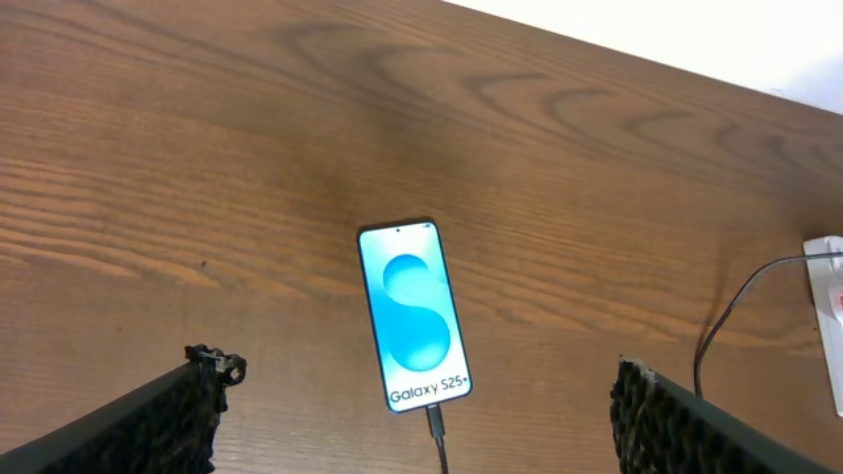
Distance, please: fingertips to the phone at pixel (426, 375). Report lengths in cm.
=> 28.1 cm.
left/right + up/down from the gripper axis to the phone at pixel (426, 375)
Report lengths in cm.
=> 0.1 cm right, 19.3 cm down.
